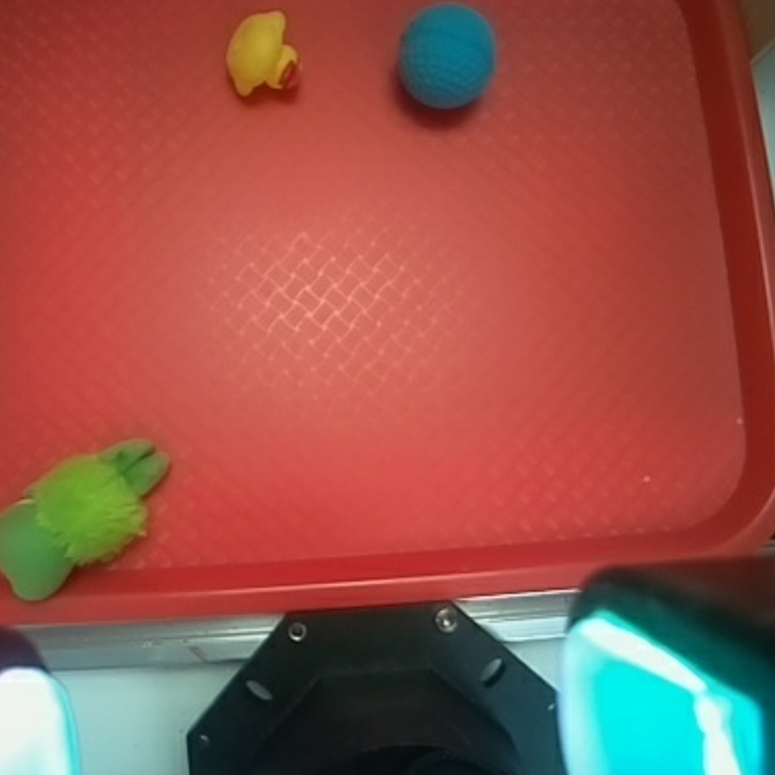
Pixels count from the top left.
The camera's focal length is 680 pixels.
Side to side, the width of the yellow duck at (x=260, y=54) is about 1.1 in.
The image puts the fuzzy green plush turtle at (x=75, y=519) at a depth of 10.1 in.
The red tray at (x=317, y=574) has a depth from the camera of 10.5 in.
The actual distance between the fuzzy green plush turtle at (x=75, y=519) and the yellow duck at (x=260, y=54) is close to 8.0 in.
